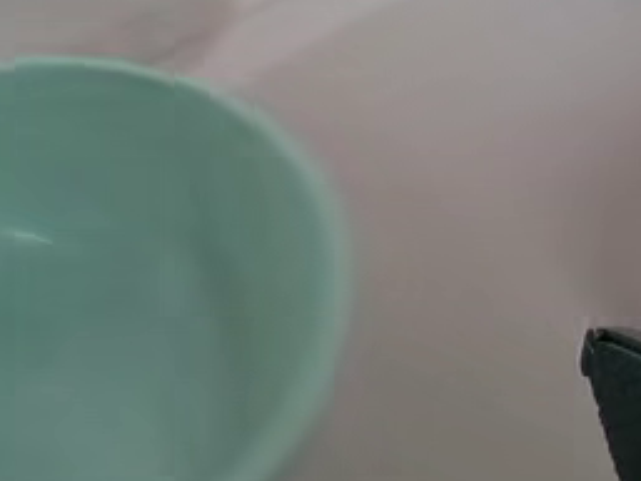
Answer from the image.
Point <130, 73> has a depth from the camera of 230 mm.
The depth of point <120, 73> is 230 mm.
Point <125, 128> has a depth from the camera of 236 mm.
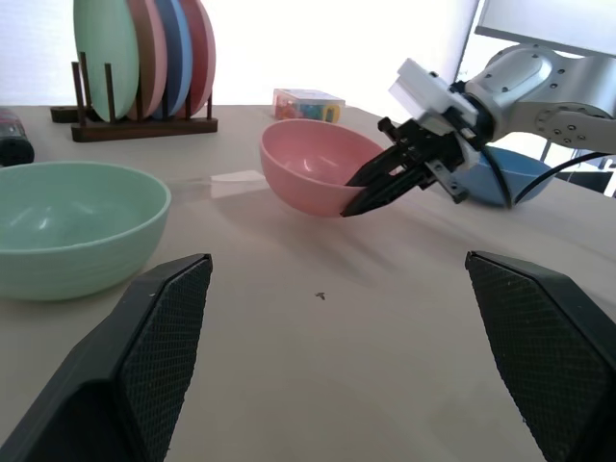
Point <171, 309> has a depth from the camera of 75 mm.
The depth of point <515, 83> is 320 mm.
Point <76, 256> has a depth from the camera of 209 mm.
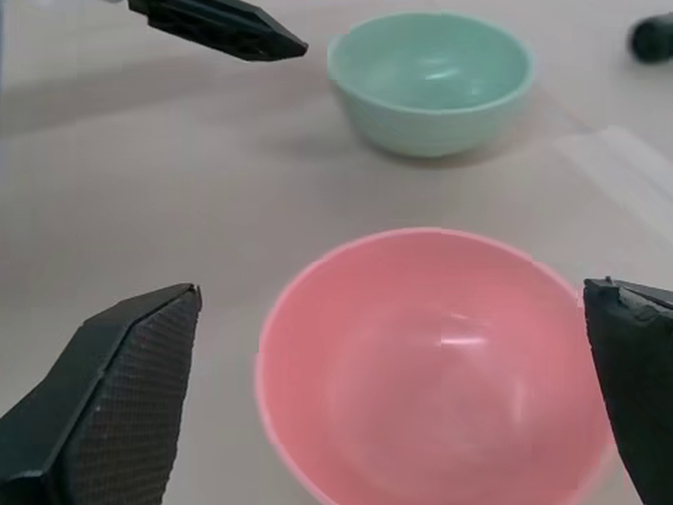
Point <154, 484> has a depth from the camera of 80 mm.
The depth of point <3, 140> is 390 mm.
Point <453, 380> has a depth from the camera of 259 mm.
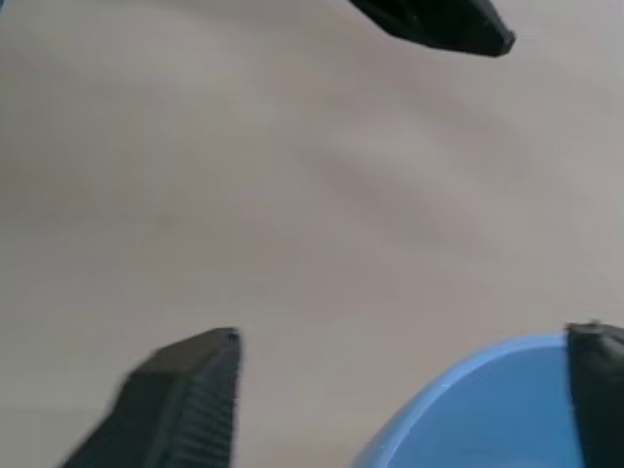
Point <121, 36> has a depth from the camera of 318 mm.
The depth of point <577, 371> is 92 mm.
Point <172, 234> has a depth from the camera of 268 mm.
